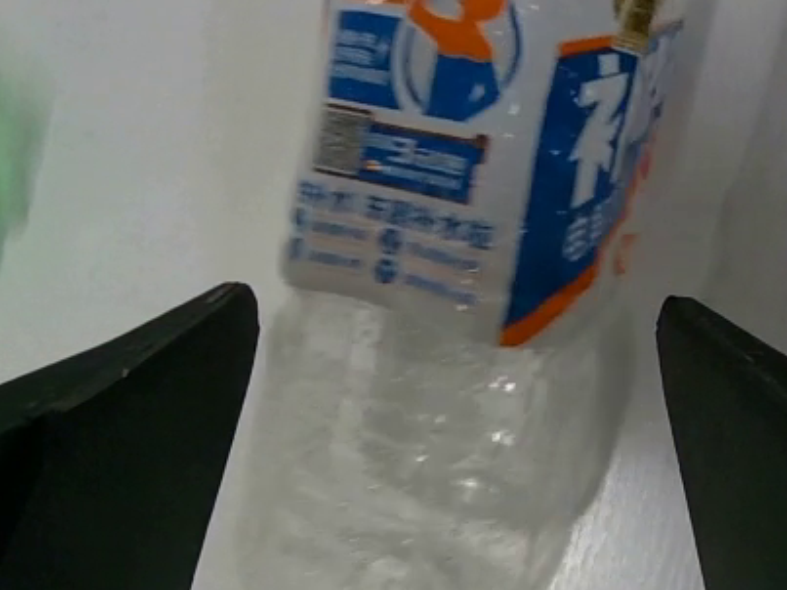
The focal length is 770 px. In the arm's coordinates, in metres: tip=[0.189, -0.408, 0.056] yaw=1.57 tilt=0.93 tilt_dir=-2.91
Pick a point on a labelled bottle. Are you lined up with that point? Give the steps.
Labelled bottle: at (356, 536)
Going straight down, the gripper lands at: (509, 296)
Gap right in the picture ≈ -0.043 m
Gap up in the picture ≈ -0.065 m
Picture right, in the arm's axes = (cos(yaw), sin(yaw)) = (cos(1.57), sin(1.57)) = (0.001, 1.000)
Picture up, in the arm's axes = (-sin(yaw), cos(yaw)) = (-1.000, 0.001)
Move = gap right * picture right + gap up * picture up = -0.043 * (0.001, 1.000) + (-0.065) * (-1.000, 0.001) = (0.065, -0.043) m
New position = tip + move = (0.189, -0.408) + (0.065, -0.043) = (0.254, -0.451) m
Distance to move = sqrt(0.065^2 + (-0.043)^2) = 0.078 m
Lined up (within 0.02 m)? 0.078 >= 0.02, so no
